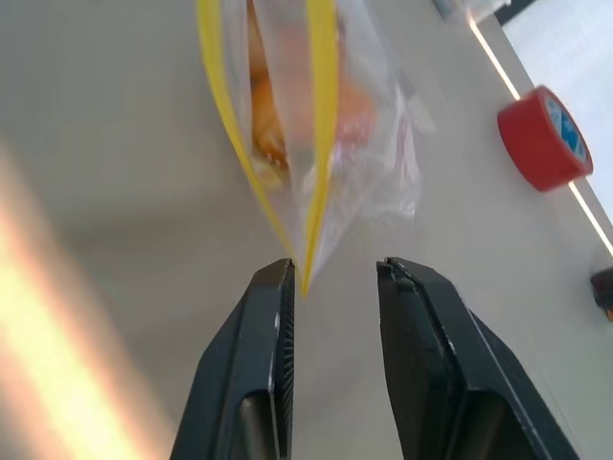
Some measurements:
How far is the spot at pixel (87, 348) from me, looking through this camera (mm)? 110 mm from the camera.
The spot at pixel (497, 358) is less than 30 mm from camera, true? No.
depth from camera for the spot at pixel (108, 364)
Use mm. Its depth is about 112 mm.
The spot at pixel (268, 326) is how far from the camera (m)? 0.067 m or so.
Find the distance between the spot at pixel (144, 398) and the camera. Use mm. I'd estimate 114 mm.
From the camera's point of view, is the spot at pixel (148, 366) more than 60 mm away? Yes.
